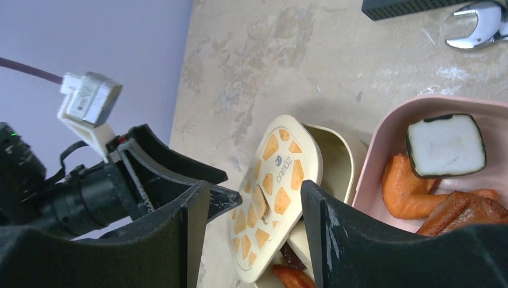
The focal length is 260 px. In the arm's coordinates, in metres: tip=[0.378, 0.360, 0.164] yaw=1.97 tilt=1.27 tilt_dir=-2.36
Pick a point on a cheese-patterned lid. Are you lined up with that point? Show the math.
Cheese-patterned lid: pixel (286, 163)
Spot straight below the gripper: (366, 202)
Offset right in the image ≈ -0.051 m
Offset up in the image ≈ 0.037 m
Image right, in the arm's axes = (cos(yaw), sin(yaw)) = (cos(1.97), sin(1.97)) = (-0.389, 0.921)
Image up, in the arm's axes = (-sin(yaw), cos(yaw)) = (-0.921, -0.389)
Move = offset right * image right + offset up * image up = -0.051 * (-0.389, 0.921) + 0.037 * (-0.921, -0.389) = (-0.014, -0.061) m
New position = tip + move = (0.378, 0.360) + (-0.014, -0.061) = (0.364, 0.299) m
Distance to move = sqrt((-0.014)^2 + (-0.061)^2) = 0.063 m
Lined up (within 0.02 m)? 0.063 >= 0.02, so no
